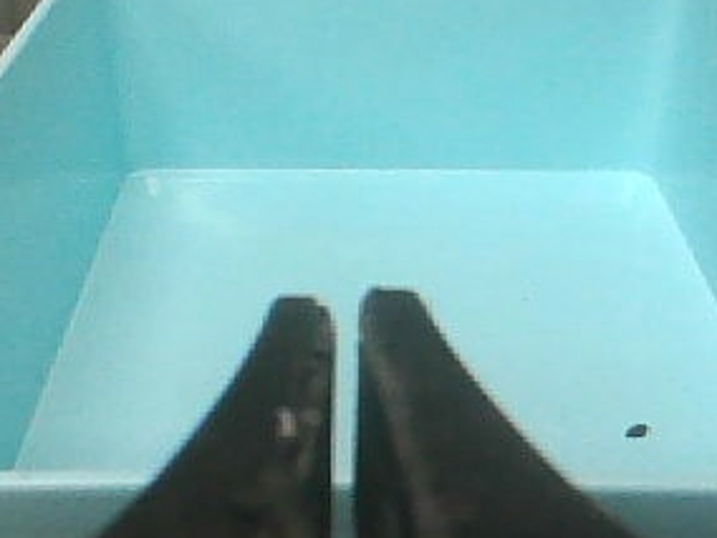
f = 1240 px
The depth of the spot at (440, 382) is 3.7 in.
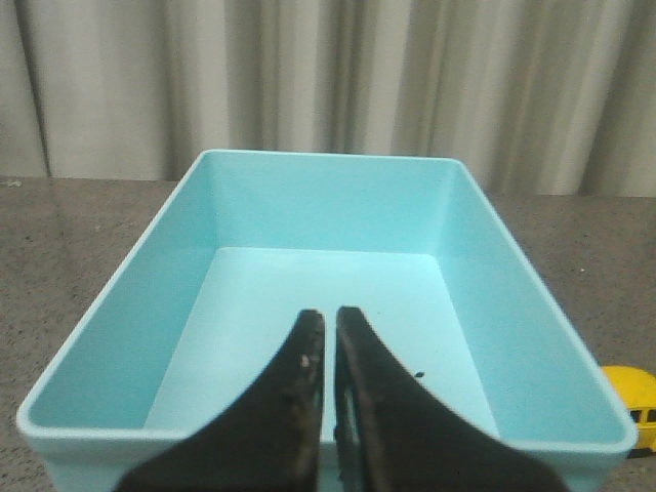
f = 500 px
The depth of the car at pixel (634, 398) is 12.1 in.
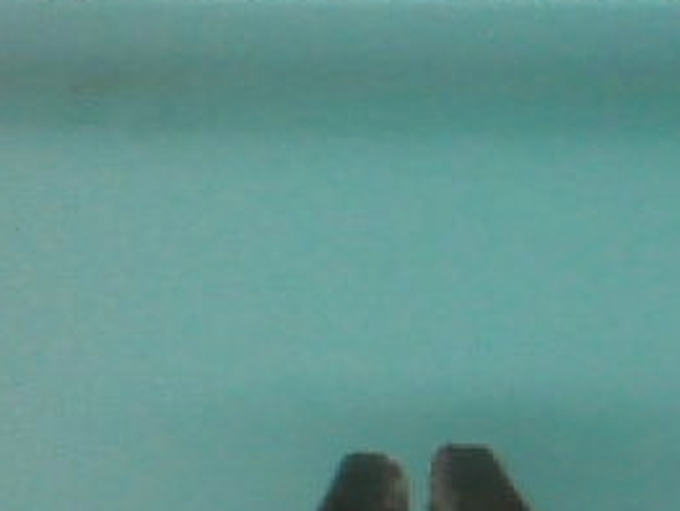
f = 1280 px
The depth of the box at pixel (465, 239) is 7.0 in.
